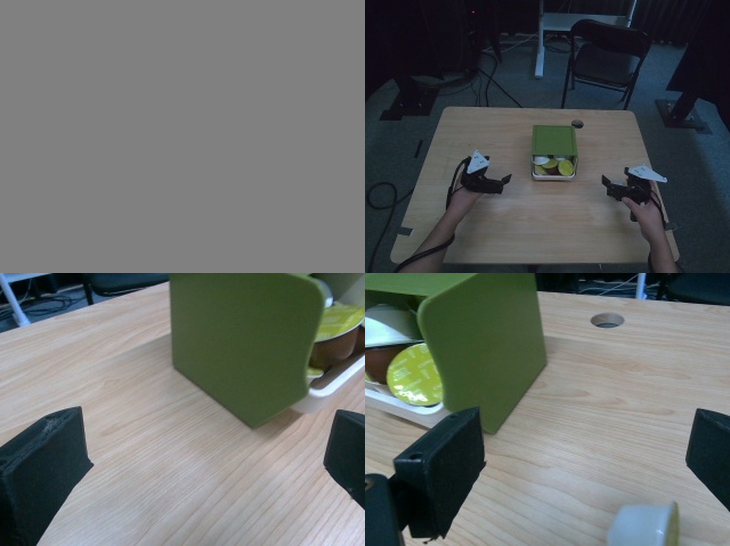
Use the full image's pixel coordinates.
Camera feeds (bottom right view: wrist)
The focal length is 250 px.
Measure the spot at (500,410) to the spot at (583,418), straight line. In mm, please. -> 78 millimeters
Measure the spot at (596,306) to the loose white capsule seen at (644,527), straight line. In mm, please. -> 364 millimeters
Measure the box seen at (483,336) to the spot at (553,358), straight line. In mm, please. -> 137 millimeters
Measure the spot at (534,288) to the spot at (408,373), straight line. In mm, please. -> 138 millimeters
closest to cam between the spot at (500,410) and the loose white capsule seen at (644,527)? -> the loose white capsule seen at (644,527)
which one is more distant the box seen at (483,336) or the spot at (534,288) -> the spot at (534,288)
